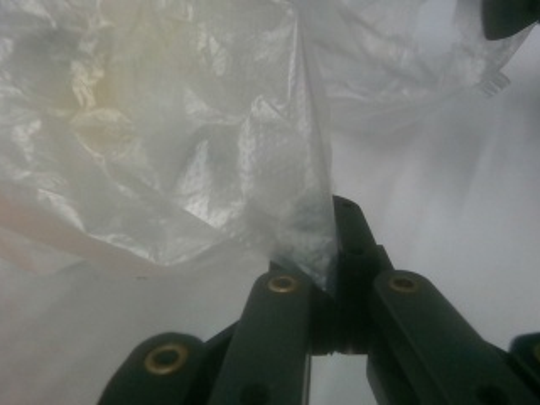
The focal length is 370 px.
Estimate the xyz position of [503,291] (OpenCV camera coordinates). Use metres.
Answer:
(0.122, 0.046, 0.185)

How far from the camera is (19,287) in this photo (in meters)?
0.169

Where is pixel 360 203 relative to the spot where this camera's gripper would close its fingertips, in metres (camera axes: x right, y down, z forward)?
(0.038, -0.007, 0.099)

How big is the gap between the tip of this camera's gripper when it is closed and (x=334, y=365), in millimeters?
78

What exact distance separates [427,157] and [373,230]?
77mm

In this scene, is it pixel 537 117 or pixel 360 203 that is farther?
pixel 537 117

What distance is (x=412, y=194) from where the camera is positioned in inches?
8.65

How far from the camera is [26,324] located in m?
0.159

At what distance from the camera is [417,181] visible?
0.226 meters

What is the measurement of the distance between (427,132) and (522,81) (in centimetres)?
13.7

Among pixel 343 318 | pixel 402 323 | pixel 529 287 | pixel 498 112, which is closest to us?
pixel 402 323

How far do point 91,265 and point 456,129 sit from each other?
251 millimetres

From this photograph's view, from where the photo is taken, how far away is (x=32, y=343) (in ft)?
0.508

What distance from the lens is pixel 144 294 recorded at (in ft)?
0.557

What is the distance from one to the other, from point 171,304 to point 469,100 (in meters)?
0.270

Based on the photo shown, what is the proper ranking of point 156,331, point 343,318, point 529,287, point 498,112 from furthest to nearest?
point 498,112
point 529,287
point 156,331
point 343,318

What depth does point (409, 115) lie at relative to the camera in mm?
260

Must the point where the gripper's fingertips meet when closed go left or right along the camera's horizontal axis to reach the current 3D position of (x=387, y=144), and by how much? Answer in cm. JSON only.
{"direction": "right", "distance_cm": 6.5}

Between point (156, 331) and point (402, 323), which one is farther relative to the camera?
point (156, 331)

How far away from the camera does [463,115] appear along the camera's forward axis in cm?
27.3

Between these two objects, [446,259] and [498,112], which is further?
[498,112]

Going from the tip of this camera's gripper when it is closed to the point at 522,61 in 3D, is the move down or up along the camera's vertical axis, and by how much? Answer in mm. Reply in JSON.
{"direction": "up", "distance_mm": 142}

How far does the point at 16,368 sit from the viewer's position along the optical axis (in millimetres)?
149

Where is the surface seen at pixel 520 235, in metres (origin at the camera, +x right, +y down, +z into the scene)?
(0.148, 0.019, 0.208)

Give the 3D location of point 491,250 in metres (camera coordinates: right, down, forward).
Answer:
(0.125, 0.027, 0.200)

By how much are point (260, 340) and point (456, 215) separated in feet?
0.631

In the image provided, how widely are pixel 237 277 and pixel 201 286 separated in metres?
0.017
